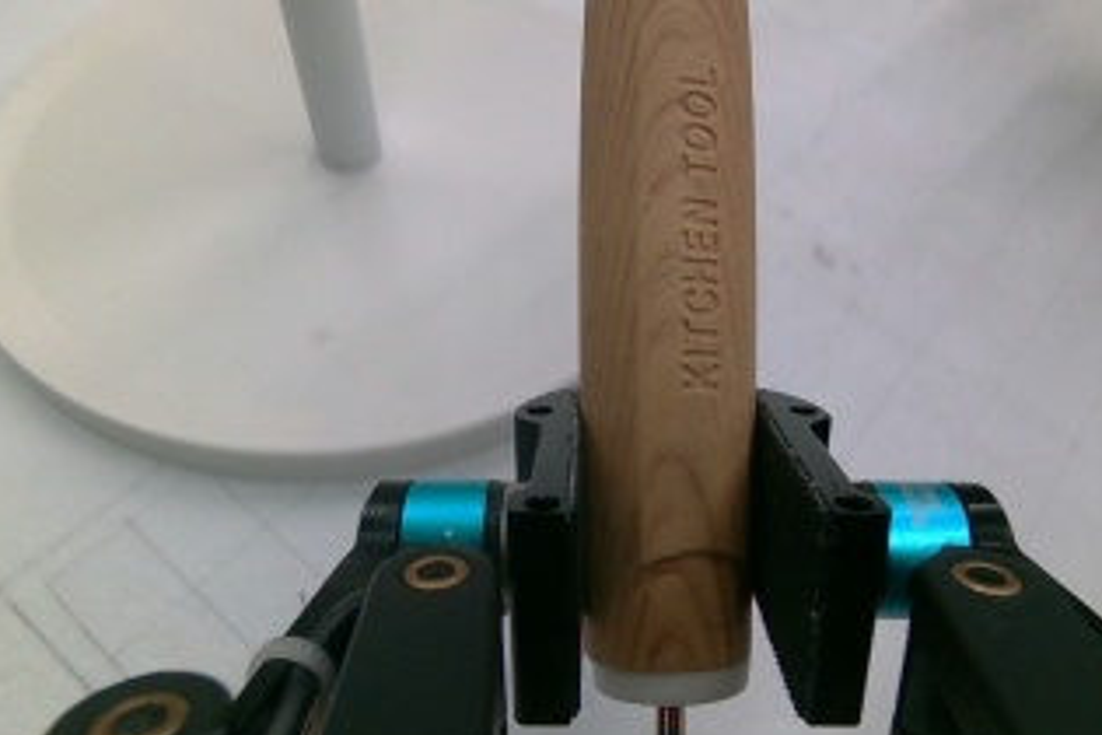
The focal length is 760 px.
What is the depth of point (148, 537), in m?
0.174
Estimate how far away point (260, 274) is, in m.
0.203
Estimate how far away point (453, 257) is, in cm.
21.3
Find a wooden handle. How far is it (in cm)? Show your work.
Location: (666, 82)
Edge pixels: (582, 351), (753, 351)
Apparent size = 753 - 582 = 171 px
Actual size: about 2.0 cm
Depth = focal length * actual size / apparent size = 760 * 2.0 / 171 = 8.9 cm
